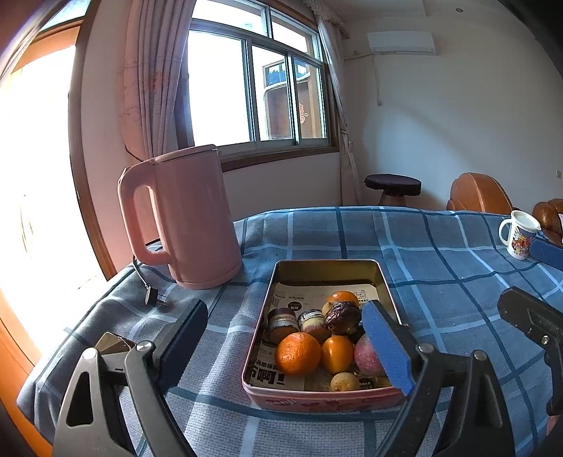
Is it the case that the point at 291,180 is closer to the camera than the point at 152,104?
[A] Yes
[B] No
B
How far apart, point to point, are the point at 152,104 and the point at 236,170?
[A] 3.8 feet
[B] 2.2 feet
[C] 1.3 feet
[D] 6.3 feet
B
How far away from the viewer does the point at 340,189 sit?
[A] 32.1 feet
[B] 63.1 feet
[C] 16.3 feet
[D] 8.3 feet
D
I need to know: is the point at 236,170 over 7.2 feet from the camera?
[A] Yes
[B] No
B
camera to the point at 283,397 distance pls
[A] 0.1 feet
[B] 0.5 feet
[C] 0.2 feet
[D] 0.3 feet
B
Range to the point at 427,116?
[A] 5.7 feet
[B] 2.8 feet
[C] 4.0 feet
A
